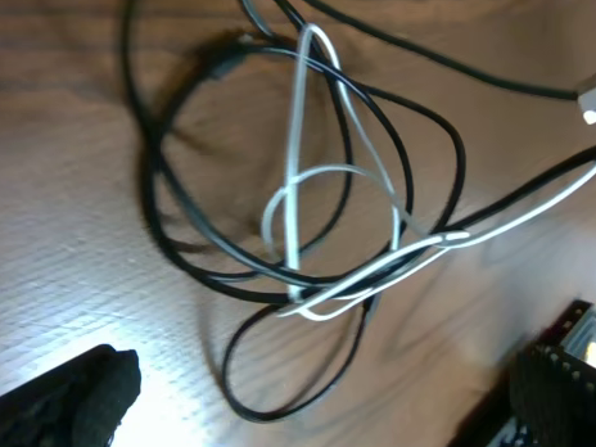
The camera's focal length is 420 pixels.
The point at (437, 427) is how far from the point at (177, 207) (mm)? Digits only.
336
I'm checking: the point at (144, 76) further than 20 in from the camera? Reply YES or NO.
NO.
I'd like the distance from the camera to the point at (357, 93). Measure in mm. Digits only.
262
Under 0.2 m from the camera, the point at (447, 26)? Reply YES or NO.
NO.
